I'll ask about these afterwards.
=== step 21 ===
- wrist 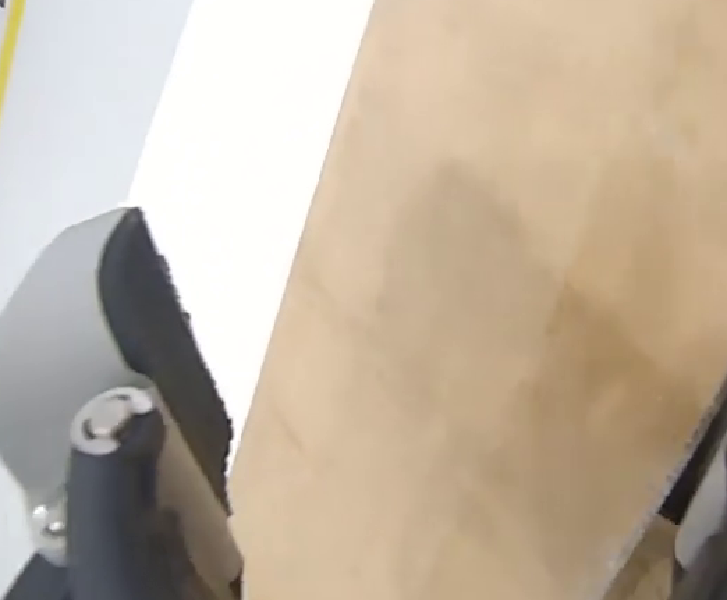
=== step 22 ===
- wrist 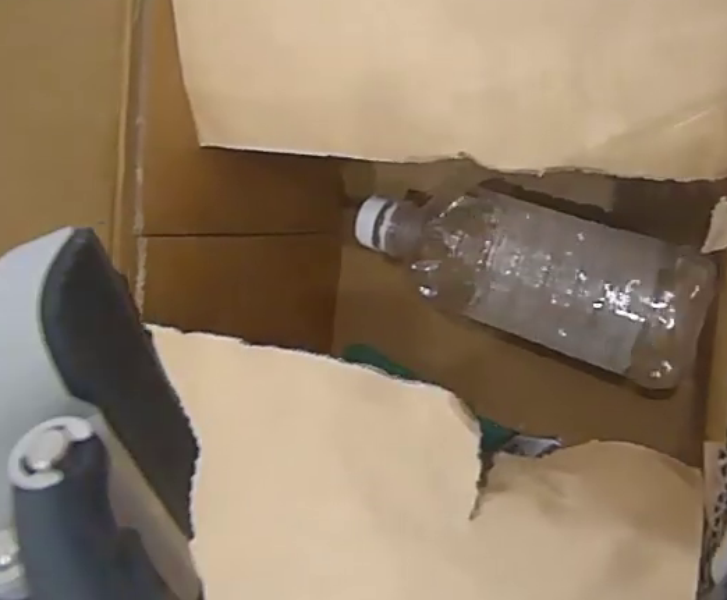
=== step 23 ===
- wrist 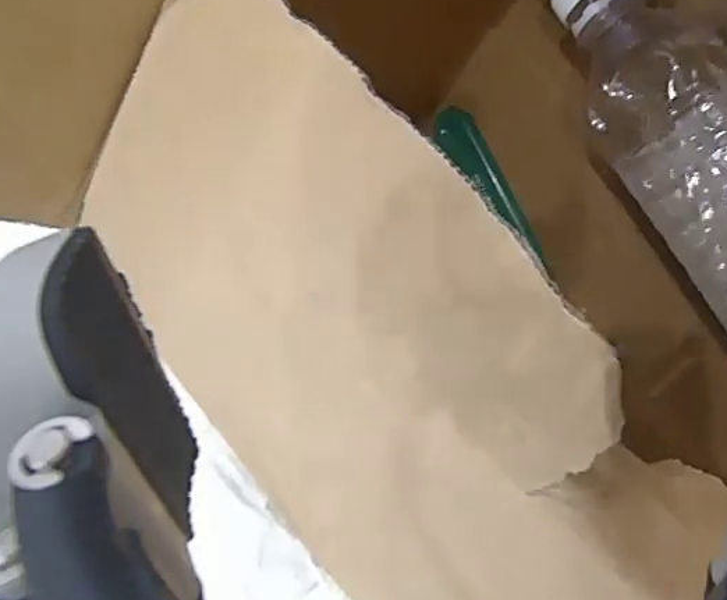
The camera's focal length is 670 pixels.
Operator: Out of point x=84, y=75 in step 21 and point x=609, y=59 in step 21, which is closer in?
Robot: Point x=609, y=59 in step 21 is nearer the lens.
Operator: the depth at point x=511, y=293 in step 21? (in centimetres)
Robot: The camera is 12.5 cm from point x=511, y=293 in step 21.
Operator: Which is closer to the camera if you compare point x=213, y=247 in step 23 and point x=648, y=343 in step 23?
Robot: Going with point x=213, y=247 in step 23.
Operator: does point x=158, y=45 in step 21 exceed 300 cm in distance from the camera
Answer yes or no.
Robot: no
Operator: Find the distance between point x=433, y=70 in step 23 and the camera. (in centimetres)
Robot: Its depth is about 30.0 cm.
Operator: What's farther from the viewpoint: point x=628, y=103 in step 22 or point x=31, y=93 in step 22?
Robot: Probably point x=31, y=93 in step 22.
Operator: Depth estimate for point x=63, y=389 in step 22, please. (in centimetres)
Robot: Its depth is about 9.2 cm.
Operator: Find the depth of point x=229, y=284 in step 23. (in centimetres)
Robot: Somewhere near 20.5 cm.
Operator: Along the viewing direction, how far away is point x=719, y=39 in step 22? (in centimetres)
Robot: Close to 17.7 cm.
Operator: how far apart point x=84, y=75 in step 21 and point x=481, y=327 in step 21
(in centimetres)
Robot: They're about 192.8 cm apart.
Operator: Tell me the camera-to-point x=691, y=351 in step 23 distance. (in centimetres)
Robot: About 27.0 cm.
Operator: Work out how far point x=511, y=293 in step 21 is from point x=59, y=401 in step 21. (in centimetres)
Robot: Somewhere around 7.7 cm.
